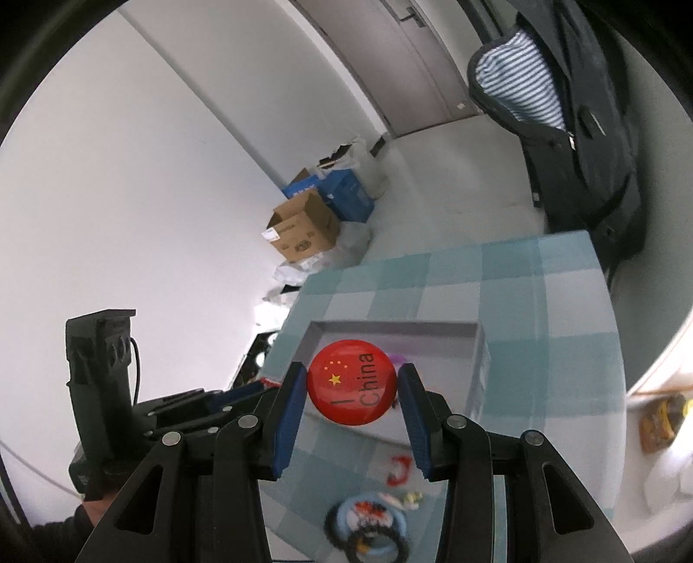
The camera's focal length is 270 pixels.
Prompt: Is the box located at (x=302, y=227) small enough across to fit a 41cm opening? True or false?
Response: True.

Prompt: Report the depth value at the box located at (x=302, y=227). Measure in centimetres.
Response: Approx. 104.4cm.

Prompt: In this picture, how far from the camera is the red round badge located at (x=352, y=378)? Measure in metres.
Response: Approx. 0.112m.

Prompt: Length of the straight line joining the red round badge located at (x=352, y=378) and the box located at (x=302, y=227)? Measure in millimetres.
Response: Approx. 1011mm.

